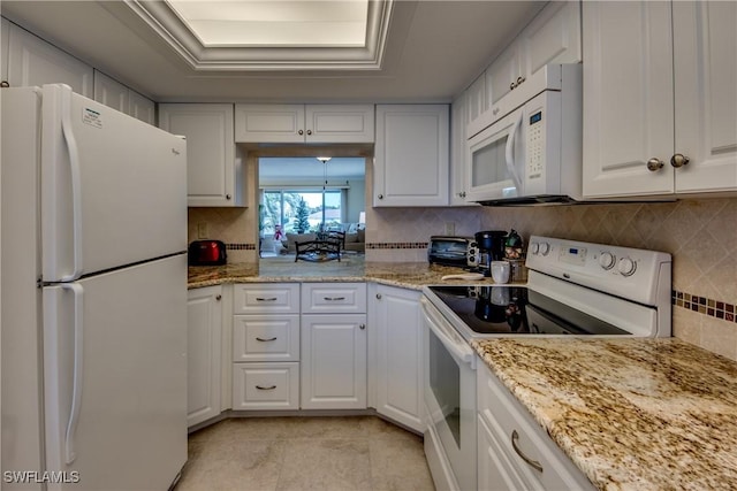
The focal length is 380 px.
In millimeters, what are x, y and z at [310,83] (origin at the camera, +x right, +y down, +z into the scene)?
(-337, -940, 2197)

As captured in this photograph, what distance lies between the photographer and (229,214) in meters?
2.87

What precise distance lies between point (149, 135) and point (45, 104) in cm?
40

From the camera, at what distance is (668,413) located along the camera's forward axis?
685 mm

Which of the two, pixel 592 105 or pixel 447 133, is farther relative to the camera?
pixel 447 133

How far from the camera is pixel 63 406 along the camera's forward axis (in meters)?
1.06

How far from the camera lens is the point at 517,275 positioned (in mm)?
2041

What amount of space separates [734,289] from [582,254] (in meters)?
0.52

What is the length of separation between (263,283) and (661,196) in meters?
1.92

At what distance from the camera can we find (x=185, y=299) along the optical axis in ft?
5.82

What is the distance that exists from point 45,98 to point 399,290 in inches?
64.2

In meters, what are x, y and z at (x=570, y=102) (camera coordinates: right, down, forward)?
(0.62, -0.44, 1.17)

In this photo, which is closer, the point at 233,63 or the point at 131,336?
the point at 131,336

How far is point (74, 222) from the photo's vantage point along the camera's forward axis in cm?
105

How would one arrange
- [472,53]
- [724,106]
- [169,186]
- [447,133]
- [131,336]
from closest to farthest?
[724,106] < [131,336] < [169,186] < [472,53] < [447,133]

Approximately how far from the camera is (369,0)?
5.02 ft

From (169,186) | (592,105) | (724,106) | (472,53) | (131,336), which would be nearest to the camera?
(724,106)

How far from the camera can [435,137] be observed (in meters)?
2.55

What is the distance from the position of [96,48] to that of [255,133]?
3.06ft

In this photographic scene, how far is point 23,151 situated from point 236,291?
1.36 meters

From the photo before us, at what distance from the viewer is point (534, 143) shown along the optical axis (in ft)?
4.09

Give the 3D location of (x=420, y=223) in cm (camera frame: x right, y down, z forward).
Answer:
(40, -17, 287)
